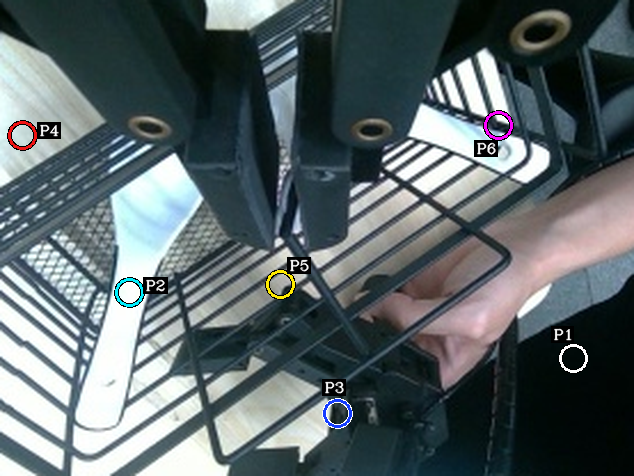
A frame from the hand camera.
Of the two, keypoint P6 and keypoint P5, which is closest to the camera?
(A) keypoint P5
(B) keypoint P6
(B)
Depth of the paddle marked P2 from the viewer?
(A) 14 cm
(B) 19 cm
(B)
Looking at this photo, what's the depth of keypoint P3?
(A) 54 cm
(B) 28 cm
(B)
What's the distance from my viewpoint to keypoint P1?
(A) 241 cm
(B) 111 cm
(B)
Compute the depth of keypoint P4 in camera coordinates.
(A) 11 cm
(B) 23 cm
(B)
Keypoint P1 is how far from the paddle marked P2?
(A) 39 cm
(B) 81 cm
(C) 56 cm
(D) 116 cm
(D)
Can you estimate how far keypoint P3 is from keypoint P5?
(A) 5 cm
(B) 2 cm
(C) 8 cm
(C)
